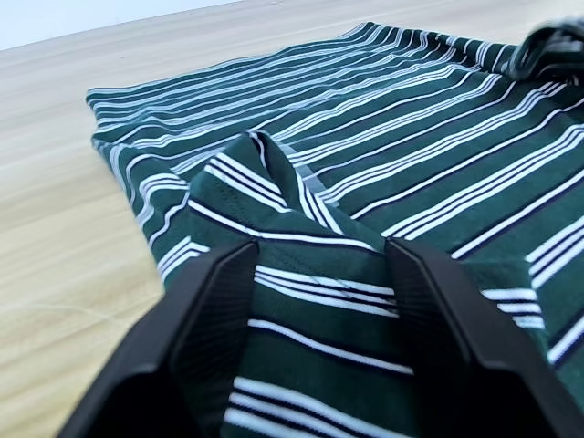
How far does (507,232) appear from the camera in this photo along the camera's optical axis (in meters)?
0.110

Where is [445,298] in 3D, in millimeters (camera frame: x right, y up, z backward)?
(31, -14, -60)

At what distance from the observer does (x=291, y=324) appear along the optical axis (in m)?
0.085

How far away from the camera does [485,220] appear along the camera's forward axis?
11.4cm

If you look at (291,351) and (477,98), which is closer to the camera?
(291,351)

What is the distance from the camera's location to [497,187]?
0.127m

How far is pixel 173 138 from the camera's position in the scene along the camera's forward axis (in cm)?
17.0

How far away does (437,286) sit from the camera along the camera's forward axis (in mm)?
64

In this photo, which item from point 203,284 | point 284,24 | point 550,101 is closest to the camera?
point 203,284

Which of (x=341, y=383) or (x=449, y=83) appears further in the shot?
(x=449, y=83)

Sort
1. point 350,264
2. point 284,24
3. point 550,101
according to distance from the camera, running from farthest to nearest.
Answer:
1. point 284,24
2. point 550,101
3. point 350,264

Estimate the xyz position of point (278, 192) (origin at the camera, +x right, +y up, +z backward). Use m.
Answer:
(-0.010, 0.018, -0.119)

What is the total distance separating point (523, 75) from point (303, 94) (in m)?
0.156

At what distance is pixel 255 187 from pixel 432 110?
13.1 centimetres

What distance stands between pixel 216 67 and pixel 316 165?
21.0 centimetres

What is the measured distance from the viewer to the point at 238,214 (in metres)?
0.111

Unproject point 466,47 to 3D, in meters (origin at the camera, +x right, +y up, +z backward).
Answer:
(0.138, 0.156, -0.229)

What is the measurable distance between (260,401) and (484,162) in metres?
0.144

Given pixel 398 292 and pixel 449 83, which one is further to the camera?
pixel 449 83

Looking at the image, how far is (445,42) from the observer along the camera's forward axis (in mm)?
239

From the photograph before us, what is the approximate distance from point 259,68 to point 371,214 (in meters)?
0.215

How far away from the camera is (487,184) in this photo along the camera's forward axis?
127 millimetres

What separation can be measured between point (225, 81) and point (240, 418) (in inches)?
10.14
